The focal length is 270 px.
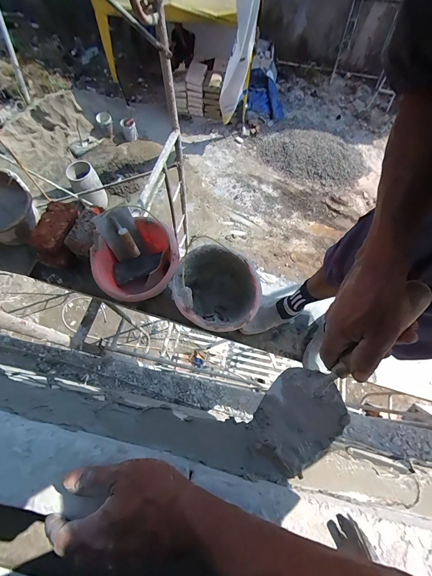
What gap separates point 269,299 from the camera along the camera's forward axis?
3.484 feet

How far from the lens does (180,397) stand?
1.393 meters

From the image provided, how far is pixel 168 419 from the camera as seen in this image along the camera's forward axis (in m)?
0.361

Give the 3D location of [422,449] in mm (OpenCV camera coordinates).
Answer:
(1020, 796, 1331)

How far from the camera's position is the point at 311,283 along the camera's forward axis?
85.0cm

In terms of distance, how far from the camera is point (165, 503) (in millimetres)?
229

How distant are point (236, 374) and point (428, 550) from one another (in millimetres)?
2535

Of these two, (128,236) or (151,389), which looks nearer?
(128,236)

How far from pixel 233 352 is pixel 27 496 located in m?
2.512

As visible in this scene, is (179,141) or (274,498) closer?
(274,498)

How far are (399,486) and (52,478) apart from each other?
1.368ft

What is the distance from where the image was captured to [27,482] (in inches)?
11.35

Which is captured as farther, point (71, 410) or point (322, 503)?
point (71, 410)

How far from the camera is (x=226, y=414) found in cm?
137.3

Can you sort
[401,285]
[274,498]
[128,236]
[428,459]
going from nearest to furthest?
[401,285] < [274,498] < [128,236] < [428,459]

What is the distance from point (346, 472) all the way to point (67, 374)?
142.7cm

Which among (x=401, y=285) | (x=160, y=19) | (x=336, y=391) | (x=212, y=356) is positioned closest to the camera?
(x=401, y=285)

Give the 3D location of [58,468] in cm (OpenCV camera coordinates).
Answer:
(-17.2, 19.8, 29.4)

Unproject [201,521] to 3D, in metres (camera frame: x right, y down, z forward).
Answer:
(-0.012, 0.179, 0.207)

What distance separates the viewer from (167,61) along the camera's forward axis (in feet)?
3.804

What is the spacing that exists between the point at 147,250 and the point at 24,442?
2.695 feet

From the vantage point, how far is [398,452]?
4.295ft

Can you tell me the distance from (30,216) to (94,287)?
0.334m
